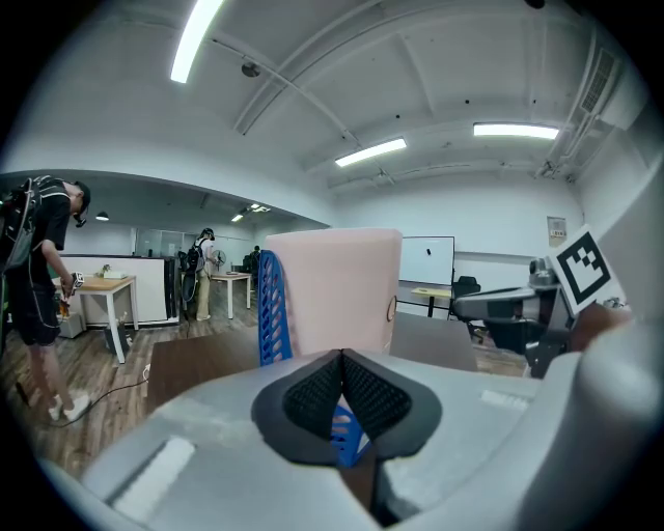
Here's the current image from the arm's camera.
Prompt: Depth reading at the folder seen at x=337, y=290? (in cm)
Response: 17 cm.

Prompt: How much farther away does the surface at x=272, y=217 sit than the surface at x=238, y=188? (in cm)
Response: 358 cm.

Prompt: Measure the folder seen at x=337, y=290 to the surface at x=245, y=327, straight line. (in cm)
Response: 250 cm.

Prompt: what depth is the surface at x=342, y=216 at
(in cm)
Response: 402 cm.

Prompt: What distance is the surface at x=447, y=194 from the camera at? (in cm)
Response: 253 cm.

